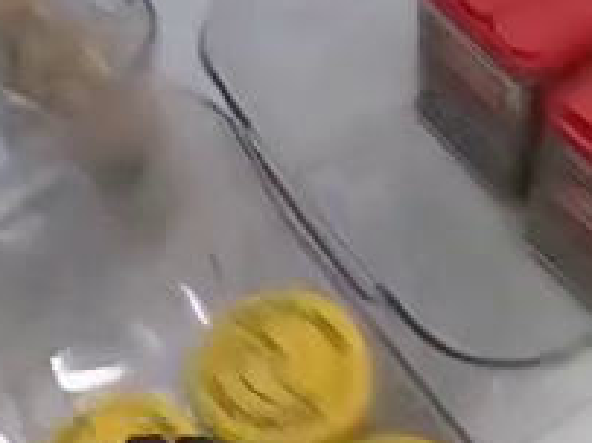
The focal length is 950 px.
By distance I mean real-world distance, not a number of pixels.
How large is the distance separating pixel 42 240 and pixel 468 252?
0.600 feet

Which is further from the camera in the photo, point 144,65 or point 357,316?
point 144,65

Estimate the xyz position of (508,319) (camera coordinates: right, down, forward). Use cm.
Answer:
(7.9, 3.8, 38.6)

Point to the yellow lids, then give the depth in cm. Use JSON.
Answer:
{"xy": [278, 371], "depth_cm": 26.3}

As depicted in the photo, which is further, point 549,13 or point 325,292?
point 325,292

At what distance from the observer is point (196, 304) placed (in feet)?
1.309

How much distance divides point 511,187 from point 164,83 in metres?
0.169

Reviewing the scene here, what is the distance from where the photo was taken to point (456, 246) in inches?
15.91

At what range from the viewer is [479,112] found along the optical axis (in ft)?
1.263

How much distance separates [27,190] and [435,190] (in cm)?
18.3

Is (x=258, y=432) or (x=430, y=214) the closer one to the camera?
(x=258, y=432)

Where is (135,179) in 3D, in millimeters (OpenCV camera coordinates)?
(-74, -20, 436)

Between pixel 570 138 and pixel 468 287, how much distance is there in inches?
3.37

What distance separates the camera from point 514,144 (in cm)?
37.4

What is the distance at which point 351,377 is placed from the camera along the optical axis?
0.854 ft

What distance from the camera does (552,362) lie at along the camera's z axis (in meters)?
0.376

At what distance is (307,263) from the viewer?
40.5 centimetres

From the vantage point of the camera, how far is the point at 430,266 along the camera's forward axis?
40.0 cm
